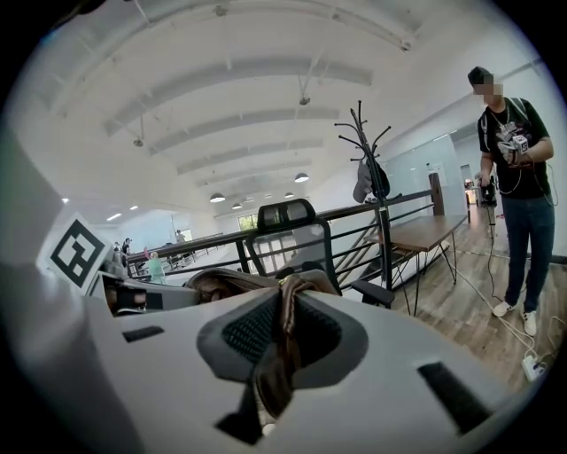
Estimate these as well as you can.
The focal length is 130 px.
The straight-line distance between the surface at (220, 106) and the surface at (244, 139) is 4.1 feet.
The depth of the surface at (244, 139) is 11.6 feet.
The vector from the surface at (292, 132) to the surface at (294, 110) has a length of 2.5 feet.
The surface at (175, 137) is at a depth of 8.9 feet.
The surface at (294, 110) appears at a camera distance of 9.2 feet.
In the real scene, the surface at (175, 137) and the surface at (182, 183) are separated by 6.5 feet, point to point.
Comparing how far the surface at (182, 183) and the surface at (354, 209) are from the camera, the farther is the surface at (182, 183).
Measured from the camera, the surface at (292, 132) is 11.7 feet away.
